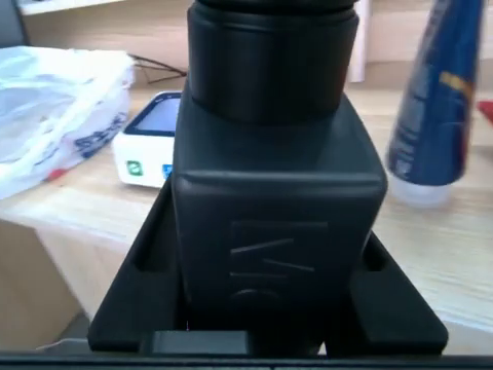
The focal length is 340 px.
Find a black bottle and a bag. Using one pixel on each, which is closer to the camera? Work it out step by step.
Black bottle: pixel (280, 180), depth ~ 5.6 cm
Bag: pixel (9, 112), depth ~ 55.7 cm
Comparison: 5.6 < 55.7
Answer: black bottle
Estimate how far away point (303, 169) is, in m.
0.057
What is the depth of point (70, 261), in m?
0.391
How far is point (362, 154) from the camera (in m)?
0.060
